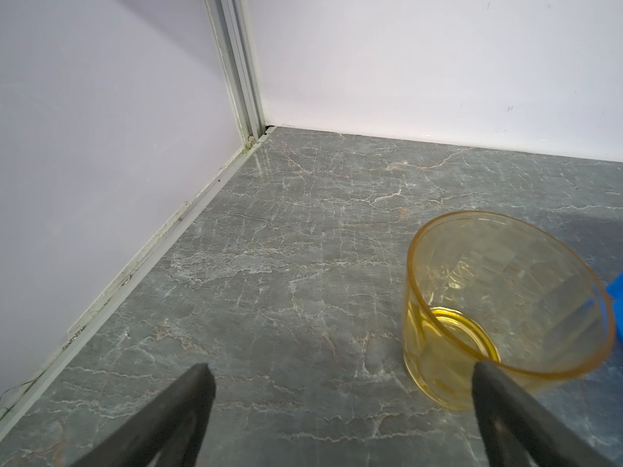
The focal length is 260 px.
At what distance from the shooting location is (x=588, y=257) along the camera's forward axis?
0.713 ft

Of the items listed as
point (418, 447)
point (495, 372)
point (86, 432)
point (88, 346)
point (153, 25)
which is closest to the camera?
point (495, 372)

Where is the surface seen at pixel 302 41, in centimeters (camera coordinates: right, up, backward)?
(-1.1, 26.0, -37.9)

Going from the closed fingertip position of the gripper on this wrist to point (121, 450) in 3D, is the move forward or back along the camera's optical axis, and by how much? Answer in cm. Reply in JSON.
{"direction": "back", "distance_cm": 3.0}

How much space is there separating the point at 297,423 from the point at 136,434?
0.120m

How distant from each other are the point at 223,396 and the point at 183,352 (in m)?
0.047

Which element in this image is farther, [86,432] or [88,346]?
[88,346]

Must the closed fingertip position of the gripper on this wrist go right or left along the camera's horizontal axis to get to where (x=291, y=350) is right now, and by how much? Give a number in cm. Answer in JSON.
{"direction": "left", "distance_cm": 2.2}

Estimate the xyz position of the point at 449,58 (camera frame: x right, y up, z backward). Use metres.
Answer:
(0.185, 0.218, -0.331)

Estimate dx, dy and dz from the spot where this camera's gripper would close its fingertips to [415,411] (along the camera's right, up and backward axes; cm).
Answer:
(5.7, -5.4, -6.6)

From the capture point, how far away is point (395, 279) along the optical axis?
0.737 feet

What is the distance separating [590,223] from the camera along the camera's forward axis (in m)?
0.243

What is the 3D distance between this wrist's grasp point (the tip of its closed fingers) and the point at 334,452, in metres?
0.090

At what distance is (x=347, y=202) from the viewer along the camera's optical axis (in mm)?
299

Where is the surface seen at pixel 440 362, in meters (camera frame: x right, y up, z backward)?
(0.059, -0.055, -0.116)

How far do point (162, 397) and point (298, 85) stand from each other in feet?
1.414

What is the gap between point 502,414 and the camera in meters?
0.073

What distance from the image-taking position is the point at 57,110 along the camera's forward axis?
238 mm

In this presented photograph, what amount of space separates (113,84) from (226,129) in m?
0.166

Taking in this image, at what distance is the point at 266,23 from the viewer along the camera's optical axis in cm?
38.2

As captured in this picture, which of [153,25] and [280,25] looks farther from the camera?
[280,25]

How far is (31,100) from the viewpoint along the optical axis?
22.2 cm

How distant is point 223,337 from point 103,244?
174 millimetres

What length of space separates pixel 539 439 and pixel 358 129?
41.9 cm

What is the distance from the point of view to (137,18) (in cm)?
28.3

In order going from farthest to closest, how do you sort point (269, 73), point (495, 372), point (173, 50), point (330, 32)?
point (269, 73) > point (330, 32) > point (173, 50) > point (495, 372)

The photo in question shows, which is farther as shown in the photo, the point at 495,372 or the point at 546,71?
the point at 546,71
